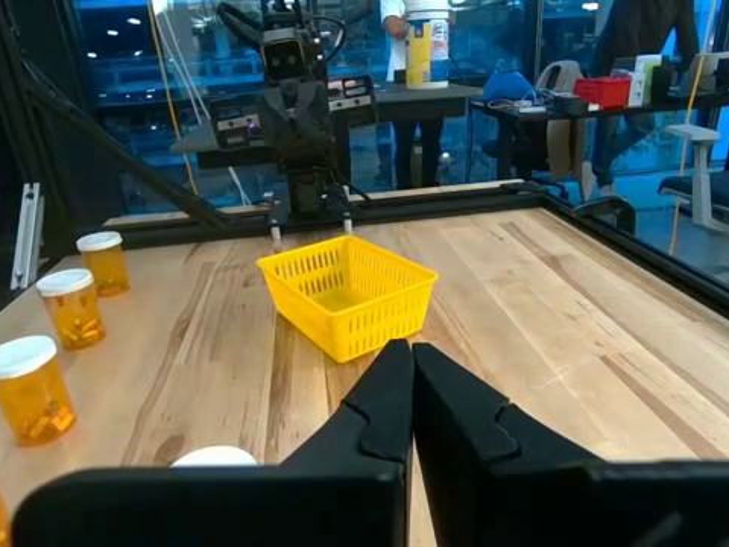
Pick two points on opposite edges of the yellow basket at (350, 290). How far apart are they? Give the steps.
True span ≈ 13.6 cm
Edges: (284, 317), (418, 264)
Apparent span = √((418 − 284)² + (317 − 264)²) = 144 px
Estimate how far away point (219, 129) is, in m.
0.551
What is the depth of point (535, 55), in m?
3.427
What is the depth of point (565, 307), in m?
0.473
